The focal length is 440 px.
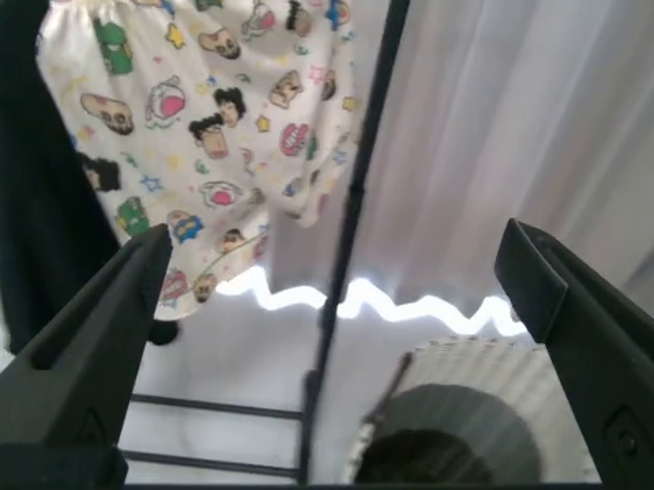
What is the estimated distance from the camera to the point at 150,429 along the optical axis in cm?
105.4

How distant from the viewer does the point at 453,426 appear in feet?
3.02

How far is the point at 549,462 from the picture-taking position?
0.82 metres

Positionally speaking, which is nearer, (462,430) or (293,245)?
(462,430)

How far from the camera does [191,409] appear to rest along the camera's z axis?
1.11m

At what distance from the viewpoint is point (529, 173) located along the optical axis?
111.6 cm

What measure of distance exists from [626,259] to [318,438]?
38.79 inches

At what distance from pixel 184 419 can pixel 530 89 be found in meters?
1.12

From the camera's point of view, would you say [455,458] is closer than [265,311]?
Yes

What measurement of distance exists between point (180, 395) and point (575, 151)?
1.16m

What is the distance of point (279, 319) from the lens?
4.406ft

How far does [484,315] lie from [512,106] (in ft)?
2.30

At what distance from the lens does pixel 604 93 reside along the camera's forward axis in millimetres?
966

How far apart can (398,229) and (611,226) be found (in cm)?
55.9

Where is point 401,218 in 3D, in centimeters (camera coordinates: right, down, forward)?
(20.7, -7.5, 125.3)

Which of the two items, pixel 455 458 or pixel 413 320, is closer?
pixel 455 458

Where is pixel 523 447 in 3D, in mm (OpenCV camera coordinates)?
(386, 398, 877)

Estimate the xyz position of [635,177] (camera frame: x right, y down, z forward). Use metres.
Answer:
(0.755, -0.165, 1.108)

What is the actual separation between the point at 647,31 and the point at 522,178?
0.38m

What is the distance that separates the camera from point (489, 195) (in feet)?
3.84

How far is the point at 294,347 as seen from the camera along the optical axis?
4.216 ft
